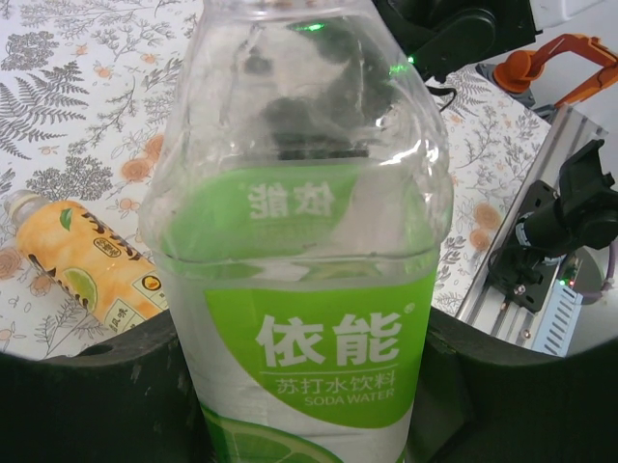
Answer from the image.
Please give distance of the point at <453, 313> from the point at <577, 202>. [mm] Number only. 168
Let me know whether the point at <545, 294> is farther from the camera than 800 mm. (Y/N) N
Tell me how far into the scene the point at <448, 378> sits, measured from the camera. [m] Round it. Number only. 0.07
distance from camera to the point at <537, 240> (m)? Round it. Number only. 0.45
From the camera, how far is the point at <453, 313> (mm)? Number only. 420
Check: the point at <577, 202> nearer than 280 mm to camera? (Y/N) N
